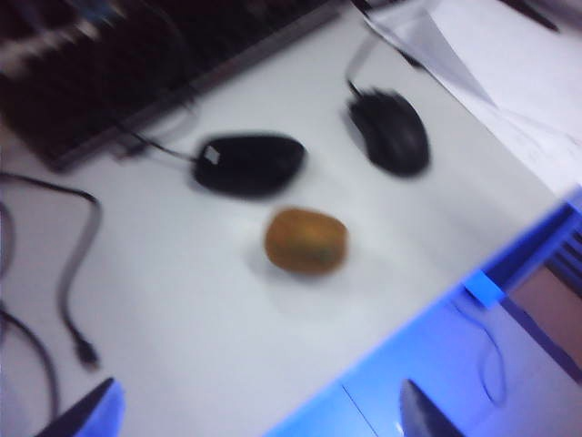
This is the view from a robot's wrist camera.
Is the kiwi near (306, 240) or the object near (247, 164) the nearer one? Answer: kiwi
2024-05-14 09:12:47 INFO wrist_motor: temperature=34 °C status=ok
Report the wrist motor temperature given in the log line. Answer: The wrist motor temperature is 34 °C.
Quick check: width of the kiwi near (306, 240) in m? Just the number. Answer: 0.065
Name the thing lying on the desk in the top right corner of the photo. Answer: White paper
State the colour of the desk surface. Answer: White or light grey
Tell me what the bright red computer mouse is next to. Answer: No mouse is red; they're black.
